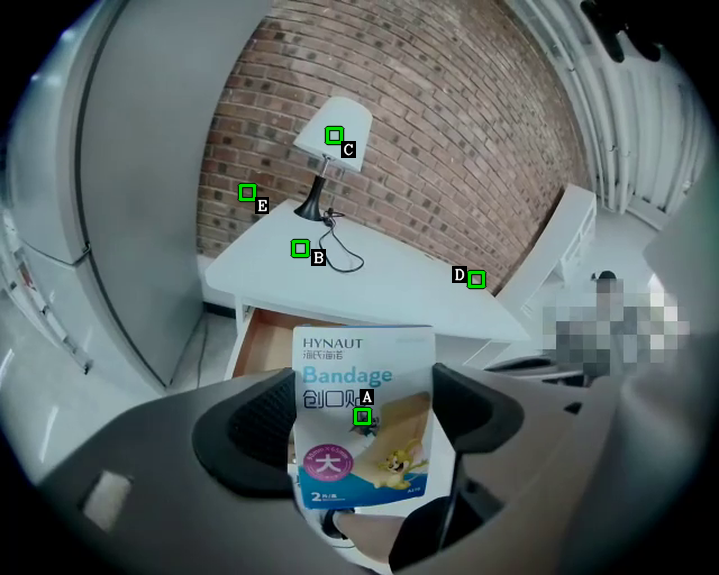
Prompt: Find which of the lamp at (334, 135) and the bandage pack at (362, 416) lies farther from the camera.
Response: The lamp.

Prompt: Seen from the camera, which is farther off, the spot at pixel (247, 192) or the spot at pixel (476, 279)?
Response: The spot at pixel (476, 279).

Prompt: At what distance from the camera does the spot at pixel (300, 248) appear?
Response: 0.334 meters.

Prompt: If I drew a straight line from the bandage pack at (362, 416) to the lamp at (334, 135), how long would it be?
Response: 0.532 meters.

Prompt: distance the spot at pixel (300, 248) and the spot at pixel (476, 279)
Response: 1.370 meters.

